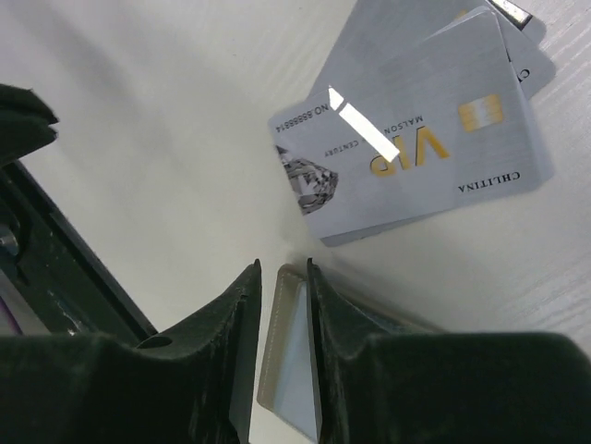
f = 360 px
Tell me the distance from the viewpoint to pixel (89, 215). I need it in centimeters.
25.1 cm
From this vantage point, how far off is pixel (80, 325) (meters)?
0.318 m
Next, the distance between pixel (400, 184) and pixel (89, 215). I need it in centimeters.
21.8 cm
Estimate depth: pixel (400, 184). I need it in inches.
5.2 in
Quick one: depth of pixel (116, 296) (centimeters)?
28.8 cm
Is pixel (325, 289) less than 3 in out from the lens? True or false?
false
